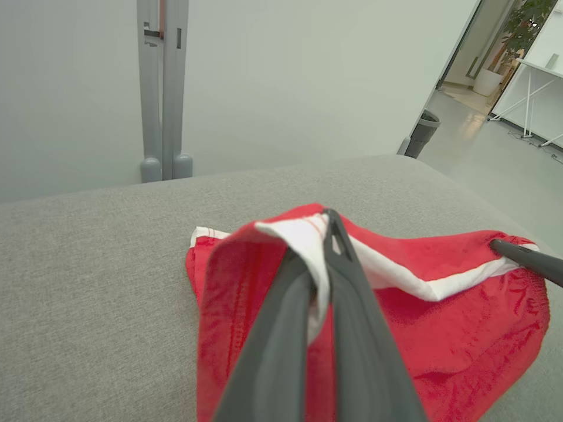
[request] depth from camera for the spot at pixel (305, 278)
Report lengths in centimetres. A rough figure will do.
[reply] 7 cm.
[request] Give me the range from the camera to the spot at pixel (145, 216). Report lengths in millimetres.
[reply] 325 mm.
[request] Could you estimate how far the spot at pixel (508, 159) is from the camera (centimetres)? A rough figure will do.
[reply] 251 cm.
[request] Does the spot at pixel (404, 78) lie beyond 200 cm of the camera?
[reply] Nope.
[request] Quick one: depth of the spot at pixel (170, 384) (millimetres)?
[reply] 204 mm.
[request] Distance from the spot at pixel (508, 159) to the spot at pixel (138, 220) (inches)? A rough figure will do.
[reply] 128 in.
